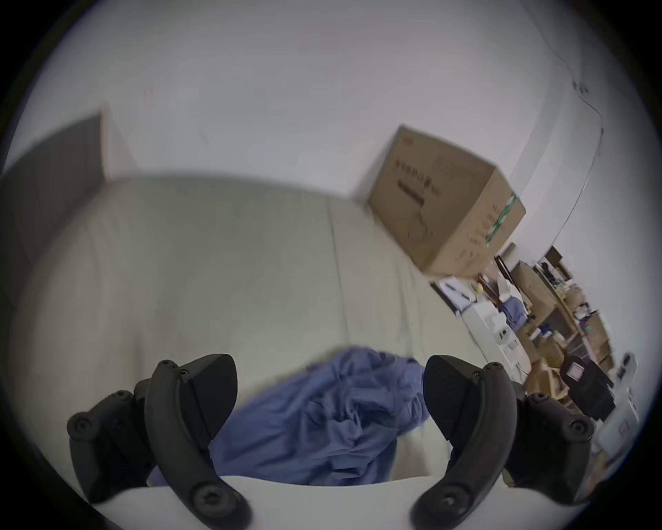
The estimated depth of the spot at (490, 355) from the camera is 47.4 cm.
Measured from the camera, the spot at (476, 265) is 83.2 cm away.
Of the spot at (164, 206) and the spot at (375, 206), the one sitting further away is the spot at (375, 206).
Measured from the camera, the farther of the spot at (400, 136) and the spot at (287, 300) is the spot at (400, 136).
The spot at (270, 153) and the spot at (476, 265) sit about 116.1 cm from each other.
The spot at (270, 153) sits 79.0 cm from the camera.
